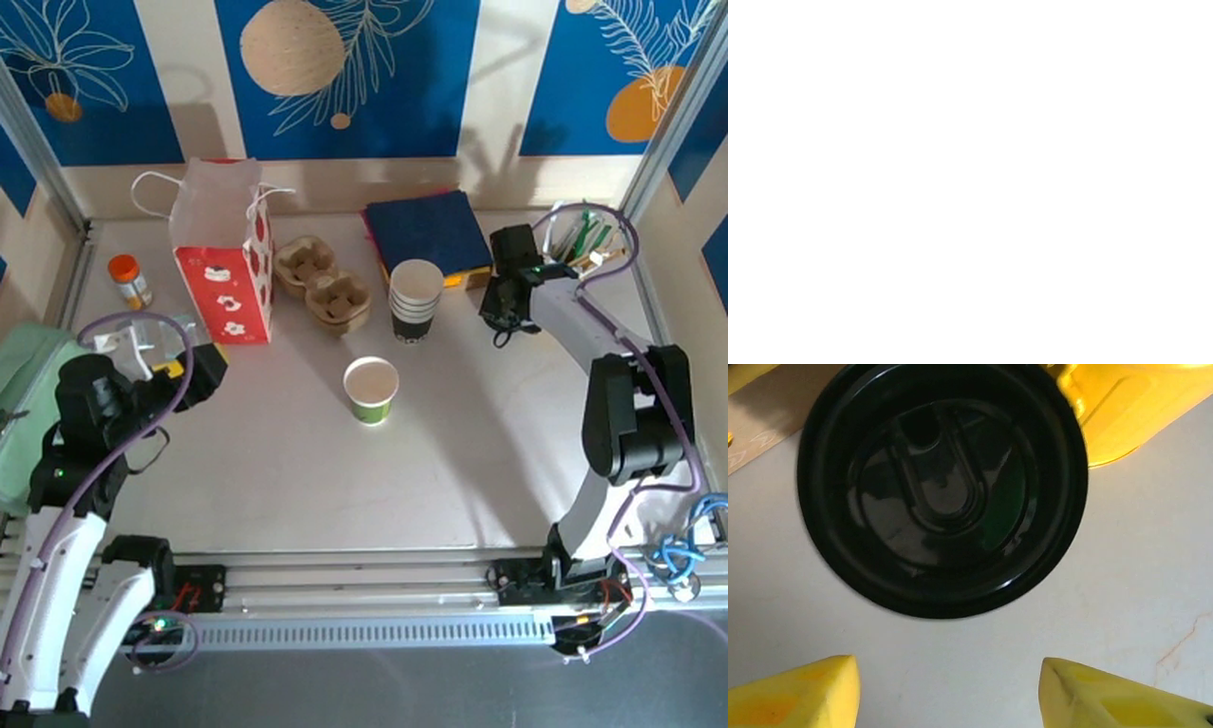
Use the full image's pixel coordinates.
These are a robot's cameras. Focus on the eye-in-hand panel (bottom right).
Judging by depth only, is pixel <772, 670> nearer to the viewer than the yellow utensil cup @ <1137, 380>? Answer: No.
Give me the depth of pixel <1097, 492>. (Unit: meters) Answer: Around 0.19 m.
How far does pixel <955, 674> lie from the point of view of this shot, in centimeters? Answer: Around 19 cm.
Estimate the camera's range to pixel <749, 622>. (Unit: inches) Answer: Around 7 in.
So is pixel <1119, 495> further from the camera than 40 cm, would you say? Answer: No.
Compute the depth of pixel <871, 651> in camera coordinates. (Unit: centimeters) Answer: Around 19 cm.
